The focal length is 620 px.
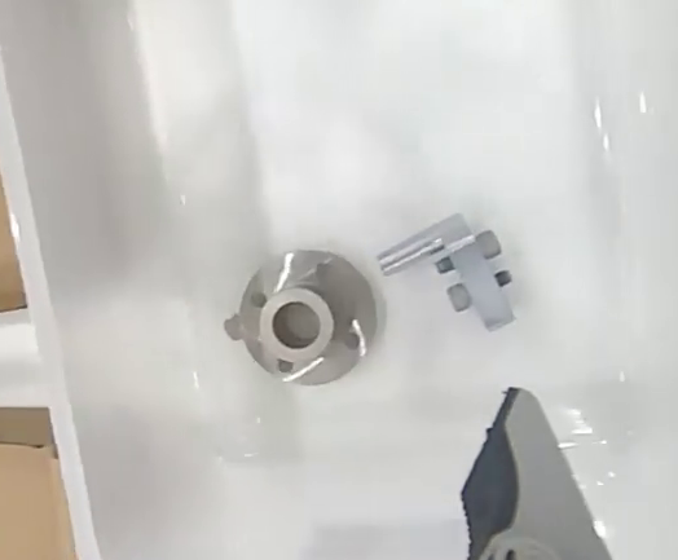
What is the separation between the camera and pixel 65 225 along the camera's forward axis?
0.208 metres

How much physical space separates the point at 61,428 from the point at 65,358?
0.024 meters

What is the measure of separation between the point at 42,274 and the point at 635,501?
229mm

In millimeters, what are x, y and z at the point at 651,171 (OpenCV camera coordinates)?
(102, -35, 243)

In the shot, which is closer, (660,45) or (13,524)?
(660,45)

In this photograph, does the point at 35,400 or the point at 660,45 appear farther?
the point at 35,400

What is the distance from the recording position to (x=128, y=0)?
26.6cm

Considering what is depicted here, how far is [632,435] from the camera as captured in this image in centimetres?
25.0

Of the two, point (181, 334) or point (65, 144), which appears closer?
point (65, 144)

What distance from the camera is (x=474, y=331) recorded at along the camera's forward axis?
0.842 feet

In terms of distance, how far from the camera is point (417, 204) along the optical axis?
257 millimetres

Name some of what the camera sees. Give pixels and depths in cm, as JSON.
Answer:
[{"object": "flanged hub", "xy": [302, 320], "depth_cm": 25.4}, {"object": "small notched bracket", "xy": [463, 264], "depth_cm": 23.6}]

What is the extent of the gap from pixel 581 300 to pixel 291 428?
11.9 cm

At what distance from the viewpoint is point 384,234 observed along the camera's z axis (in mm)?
260

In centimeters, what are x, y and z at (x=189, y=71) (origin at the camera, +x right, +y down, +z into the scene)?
(-6.2, -8.8, 26.5)

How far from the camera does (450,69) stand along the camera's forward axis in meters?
0.252

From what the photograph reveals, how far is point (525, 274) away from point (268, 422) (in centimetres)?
11.6

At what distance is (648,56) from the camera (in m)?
0.240
